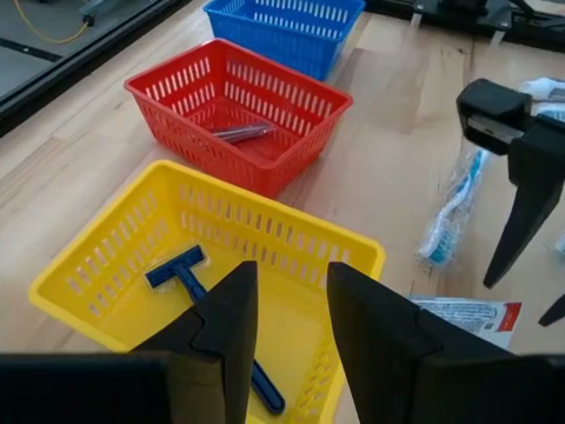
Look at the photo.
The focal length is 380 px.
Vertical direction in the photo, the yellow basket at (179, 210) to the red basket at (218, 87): up.
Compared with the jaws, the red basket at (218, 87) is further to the left in the image.
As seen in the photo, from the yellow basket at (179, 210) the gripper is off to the right.
